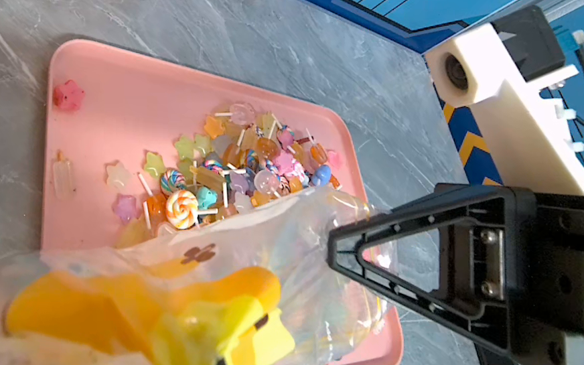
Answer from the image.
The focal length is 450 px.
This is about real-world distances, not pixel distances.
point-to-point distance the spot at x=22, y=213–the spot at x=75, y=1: 18.8 centimetres
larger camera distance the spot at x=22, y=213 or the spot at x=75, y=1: the spot at x=75, y=1
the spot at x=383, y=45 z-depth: 78.4 centimetres
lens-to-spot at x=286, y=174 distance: 46.0 centimetres
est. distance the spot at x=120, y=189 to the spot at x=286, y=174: 17.6 centimetres
